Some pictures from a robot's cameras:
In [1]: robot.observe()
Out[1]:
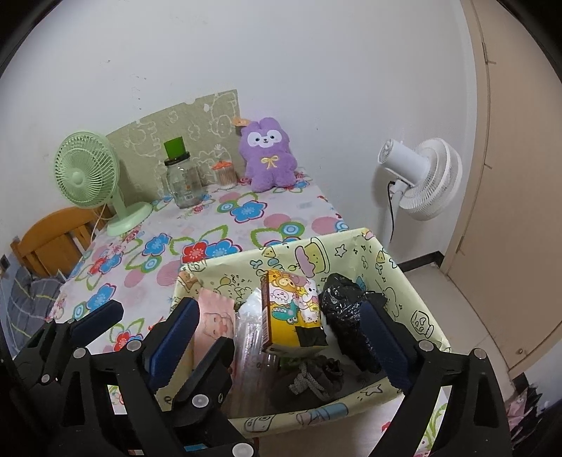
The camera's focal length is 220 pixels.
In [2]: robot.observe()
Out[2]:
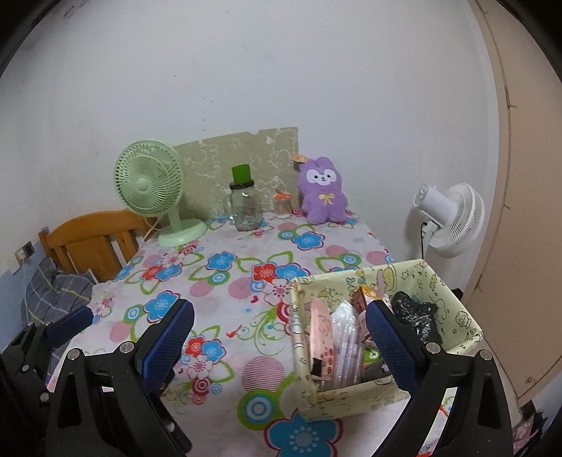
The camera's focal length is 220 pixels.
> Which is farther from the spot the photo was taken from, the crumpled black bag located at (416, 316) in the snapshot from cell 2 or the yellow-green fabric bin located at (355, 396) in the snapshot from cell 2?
crumpled black bag
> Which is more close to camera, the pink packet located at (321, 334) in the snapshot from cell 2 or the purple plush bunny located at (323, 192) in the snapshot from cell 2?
pink packet
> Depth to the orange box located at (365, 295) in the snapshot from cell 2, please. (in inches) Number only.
9.2
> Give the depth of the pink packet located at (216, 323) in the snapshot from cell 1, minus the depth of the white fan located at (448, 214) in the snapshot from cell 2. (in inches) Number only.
-15.7
